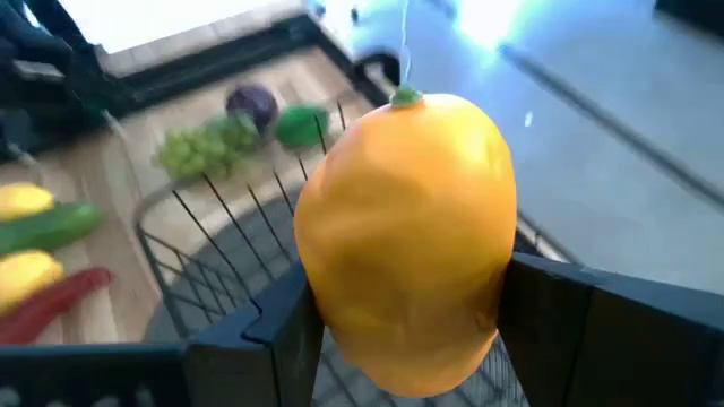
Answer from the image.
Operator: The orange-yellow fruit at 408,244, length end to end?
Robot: 8 centimeters
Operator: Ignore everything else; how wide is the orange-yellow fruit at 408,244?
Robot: 5 centimeters
